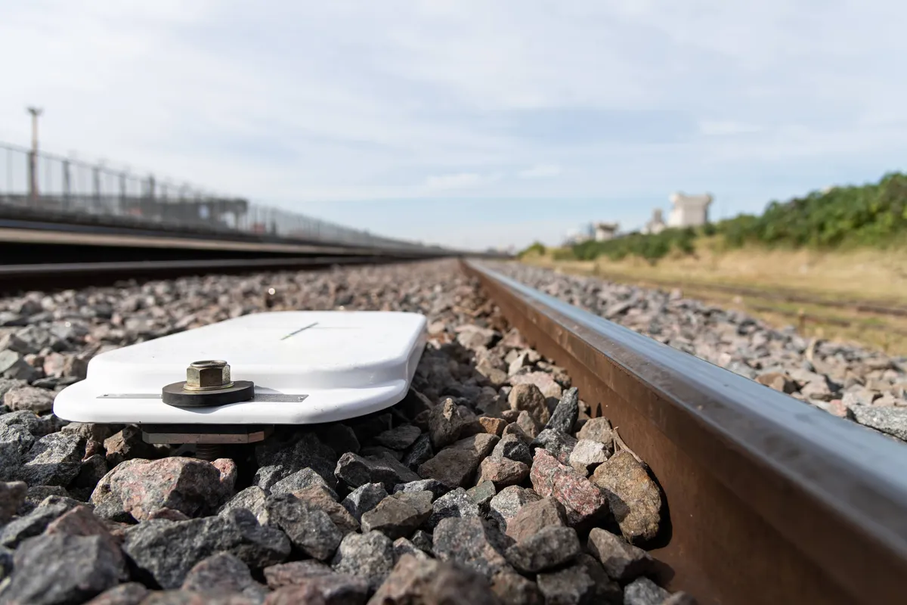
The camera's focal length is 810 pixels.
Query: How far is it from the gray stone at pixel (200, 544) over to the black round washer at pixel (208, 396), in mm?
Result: About 107 millimetres
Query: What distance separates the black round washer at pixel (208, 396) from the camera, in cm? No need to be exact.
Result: About 48 centimetres
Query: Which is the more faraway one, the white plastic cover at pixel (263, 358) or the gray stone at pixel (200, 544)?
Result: The white plastic cover
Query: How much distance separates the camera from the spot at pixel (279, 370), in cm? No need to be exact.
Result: About 52 centimetres
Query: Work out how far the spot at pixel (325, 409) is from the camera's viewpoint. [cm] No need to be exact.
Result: About 48 centimetres
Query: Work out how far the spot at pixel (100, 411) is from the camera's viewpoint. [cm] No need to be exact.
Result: About 49 centimetres
